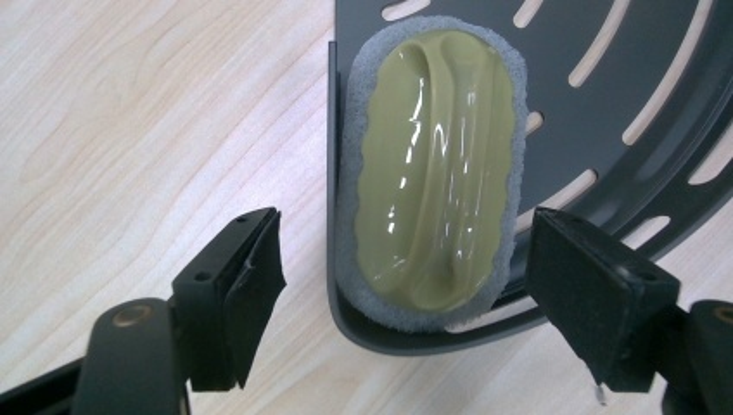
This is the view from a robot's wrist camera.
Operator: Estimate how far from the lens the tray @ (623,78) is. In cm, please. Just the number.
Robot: 18.7
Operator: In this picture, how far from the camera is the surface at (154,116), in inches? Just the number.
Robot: 7.0
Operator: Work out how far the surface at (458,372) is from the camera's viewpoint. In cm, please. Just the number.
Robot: 19.2
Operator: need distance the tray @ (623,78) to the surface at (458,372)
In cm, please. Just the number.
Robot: 17.0
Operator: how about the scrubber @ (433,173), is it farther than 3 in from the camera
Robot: yes
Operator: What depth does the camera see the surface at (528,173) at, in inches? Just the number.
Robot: 7.4
